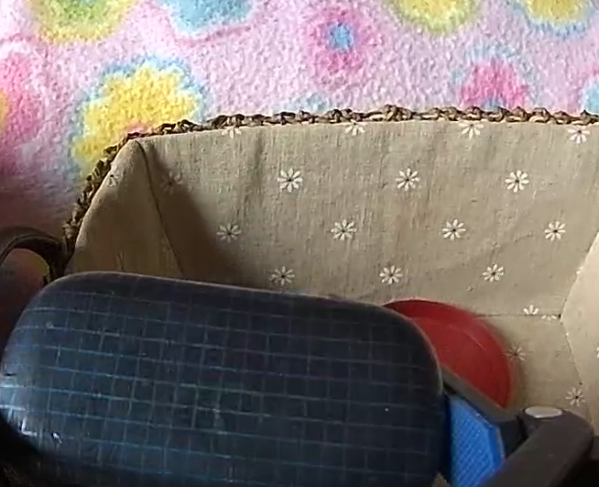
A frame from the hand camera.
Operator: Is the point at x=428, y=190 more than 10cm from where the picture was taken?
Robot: yes
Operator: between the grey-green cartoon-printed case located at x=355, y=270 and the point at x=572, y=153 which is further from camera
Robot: This photo doesn't show any grey-green cartoon-printed case.
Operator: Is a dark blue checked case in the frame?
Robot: yes
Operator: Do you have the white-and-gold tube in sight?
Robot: no
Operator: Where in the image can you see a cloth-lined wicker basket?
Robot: x=400, y=204
